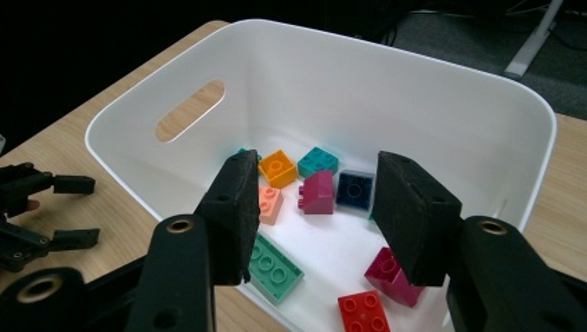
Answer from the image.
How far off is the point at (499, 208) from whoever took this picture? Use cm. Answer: 18.6 centimetres
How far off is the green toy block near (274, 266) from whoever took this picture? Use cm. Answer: 25.8 centimetres
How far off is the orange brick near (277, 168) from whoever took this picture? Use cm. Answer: 32.3 centimetres
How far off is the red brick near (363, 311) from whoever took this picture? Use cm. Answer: 22.1 centimetres
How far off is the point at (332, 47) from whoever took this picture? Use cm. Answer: 24.0 centimetres
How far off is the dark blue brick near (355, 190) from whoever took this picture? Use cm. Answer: 29.1 centimetres
